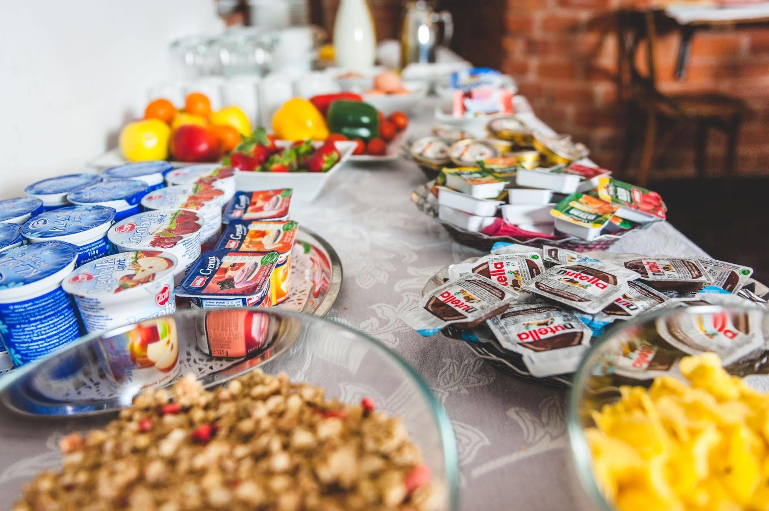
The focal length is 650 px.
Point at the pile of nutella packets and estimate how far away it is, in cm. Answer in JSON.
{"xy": [578, 301], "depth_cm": 45.4}
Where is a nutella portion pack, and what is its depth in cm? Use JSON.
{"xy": [458, 305], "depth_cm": 45.8}
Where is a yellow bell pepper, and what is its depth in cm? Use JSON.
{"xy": [299, 121], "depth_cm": 103.2}
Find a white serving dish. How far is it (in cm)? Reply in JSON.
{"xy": [294, 179], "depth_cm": 78.7}
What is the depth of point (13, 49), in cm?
74.3
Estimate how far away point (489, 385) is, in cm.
46.4
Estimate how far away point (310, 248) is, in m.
0.642
